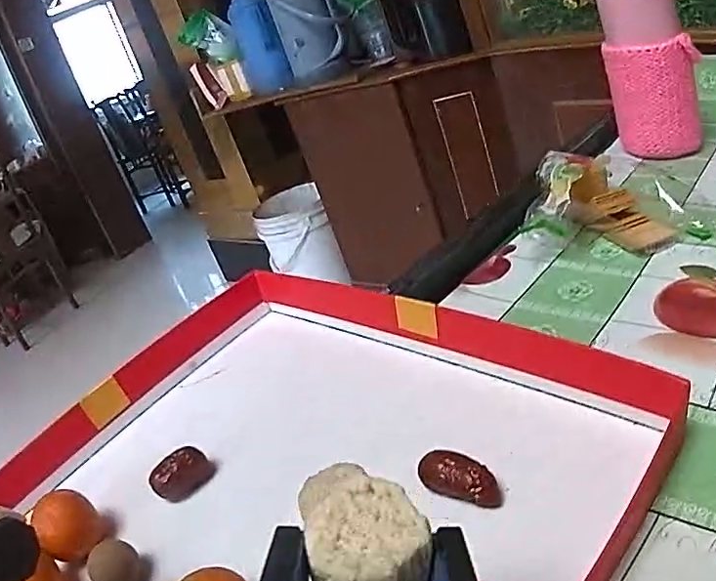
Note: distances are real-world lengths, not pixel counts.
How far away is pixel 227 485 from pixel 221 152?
2.03 metres

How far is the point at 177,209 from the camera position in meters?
4.06

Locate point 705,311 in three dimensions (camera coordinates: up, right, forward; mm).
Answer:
(-5, 176, 270)

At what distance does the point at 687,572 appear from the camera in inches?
6.18

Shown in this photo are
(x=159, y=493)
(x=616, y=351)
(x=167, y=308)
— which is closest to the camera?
(x=159, y=493)

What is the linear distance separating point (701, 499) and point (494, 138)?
141.0 centimetres

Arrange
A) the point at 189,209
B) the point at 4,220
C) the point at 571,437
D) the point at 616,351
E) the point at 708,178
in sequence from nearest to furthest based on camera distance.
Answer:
the point at 571,437
the point at 616,351
the point at 708,178
the point at 4,220
the point at 189,209

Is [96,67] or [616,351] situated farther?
[96,67]

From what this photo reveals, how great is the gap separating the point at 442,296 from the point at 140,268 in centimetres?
312.7

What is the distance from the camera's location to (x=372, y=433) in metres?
0.25

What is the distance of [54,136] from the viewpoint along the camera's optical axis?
10.513 ft

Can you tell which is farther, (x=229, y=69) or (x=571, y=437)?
(x=229, y=69)

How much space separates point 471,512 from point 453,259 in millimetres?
207

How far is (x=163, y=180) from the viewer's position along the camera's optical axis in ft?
13.46

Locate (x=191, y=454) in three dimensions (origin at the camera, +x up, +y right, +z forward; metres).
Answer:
(-0.071, -0.074, 0.251)

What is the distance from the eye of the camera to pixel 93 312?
9.441 feet

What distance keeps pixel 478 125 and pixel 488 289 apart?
1224 millimetres

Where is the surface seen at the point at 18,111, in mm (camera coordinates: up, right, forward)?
(1398, -2430, 3748)

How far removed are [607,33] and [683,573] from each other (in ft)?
1.40

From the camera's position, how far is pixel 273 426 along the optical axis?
276mm

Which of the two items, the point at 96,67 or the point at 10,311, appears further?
the point at 96,67

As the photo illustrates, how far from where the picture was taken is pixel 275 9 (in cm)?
150.0

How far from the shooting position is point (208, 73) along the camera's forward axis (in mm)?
1893
